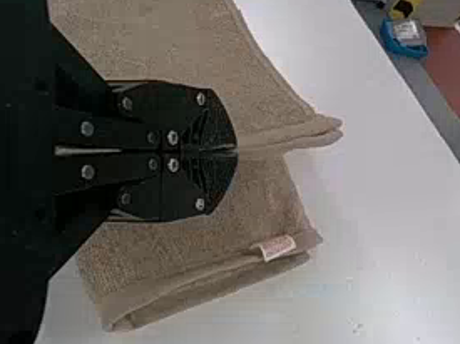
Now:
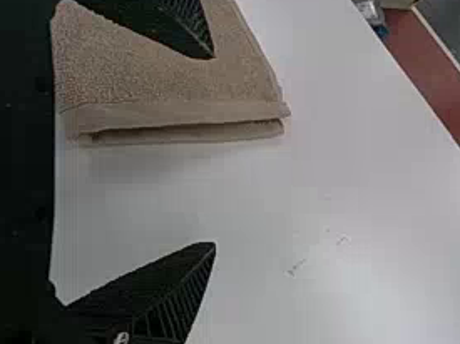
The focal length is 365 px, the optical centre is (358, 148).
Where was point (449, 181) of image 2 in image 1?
out of view
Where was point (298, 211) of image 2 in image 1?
[313, 294]
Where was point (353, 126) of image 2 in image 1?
[376, 194]
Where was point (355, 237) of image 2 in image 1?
[369, 321]
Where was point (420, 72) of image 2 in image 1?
out of view
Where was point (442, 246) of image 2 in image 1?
out of view
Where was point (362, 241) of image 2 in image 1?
[375, 324]
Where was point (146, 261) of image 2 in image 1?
out of view
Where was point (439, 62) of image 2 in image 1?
out of view
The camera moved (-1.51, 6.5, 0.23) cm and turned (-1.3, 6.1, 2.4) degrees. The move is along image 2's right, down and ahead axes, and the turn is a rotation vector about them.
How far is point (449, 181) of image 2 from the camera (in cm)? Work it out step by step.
Same point in image 1: out of view, so can't triangulate
Depth ≈ 44.3 cm
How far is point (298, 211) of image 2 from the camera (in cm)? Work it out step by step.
Same point in image 1: (313, 294)
Lens distortion: small
With the camera's turn undone = (313, 294) rotated by (1.3, -6.1, -2.4) degrees = (280, 290)
Parallax in y = 290 − 211 = 79 px
Pixels from centre = 290 − 148 = 142 px
Depth = (focal length × move down − pixels from centre × move ahead) / parallax = (365 × 6.5 − 142 × 0.23) / 79 = (2372.5 − 32.66) / 79 = 2339.84 / 79 = 29.6 cm
